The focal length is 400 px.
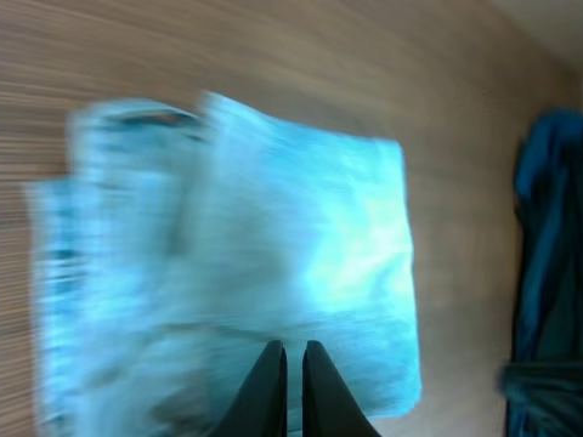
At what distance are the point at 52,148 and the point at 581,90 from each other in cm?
92.5

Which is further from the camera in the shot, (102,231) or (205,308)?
(205,308)

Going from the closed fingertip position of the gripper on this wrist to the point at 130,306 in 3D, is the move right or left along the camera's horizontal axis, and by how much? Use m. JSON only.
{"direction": "left", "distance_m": 0.091}

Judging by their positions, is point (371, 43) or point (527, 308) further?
point (527, 308)

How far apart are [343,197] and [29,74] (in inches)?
8.17

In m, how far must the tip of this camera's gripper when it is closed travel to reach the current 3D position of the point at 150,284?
0.157

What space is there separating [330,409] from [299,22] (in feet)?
0.972

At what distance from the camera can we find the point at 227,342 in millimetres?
255

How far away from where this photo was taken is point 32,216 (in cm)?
19.5

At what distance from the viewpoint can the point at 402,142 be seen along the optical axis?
15.27 inches

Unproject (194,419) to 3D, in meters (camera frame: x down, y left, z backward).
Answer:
(0.124, 0.059, -0.242)

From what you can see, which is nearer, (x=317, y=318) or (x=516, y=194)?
(x=317, y=318)

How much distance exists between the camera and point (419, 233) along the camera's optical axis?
414 millimetres

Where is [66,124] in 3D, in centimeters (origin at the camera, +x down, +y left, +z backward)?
(-4.8, 11.6, -20.3)

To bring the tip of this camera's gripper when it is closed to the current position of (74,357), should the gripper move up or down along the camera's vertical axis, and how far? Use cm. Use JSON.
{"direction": "down", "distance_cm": 3.9}

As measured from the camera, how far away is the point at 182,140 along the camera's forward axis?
0.238 metres

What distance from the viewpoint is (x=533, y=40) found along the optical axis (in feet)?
1.945

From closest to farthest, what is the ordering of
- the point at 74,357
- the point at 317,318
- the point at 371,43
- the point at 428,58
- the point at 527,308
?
the point at 74,357 → the point at 317,318 → the point at 371,43 → the point at 428,58 → the point at 527,308

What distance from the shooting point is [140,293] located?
0.226 metres

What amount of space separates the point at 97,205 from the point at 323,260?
15.7 centimetres

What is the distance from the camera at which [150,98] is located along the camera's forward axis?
0.229 m

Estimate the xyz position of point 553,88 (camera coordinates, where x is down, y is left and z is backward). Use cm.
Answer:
(-22.3, -44.7, -66.0)

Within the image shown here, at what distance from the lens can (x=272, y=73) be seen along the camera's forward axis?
0.933ft

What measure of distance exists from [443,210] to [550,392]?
26.3 cm

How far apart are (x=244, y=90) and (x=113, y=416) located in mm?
215

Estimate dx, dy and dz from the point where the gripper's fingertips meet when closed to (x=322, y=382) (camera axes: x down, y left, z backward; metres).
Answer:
(-0.004, -0.005, 0.024)

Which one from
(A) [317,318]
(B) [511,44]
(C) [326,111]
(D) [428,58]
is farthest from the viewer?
(B) [511,44]
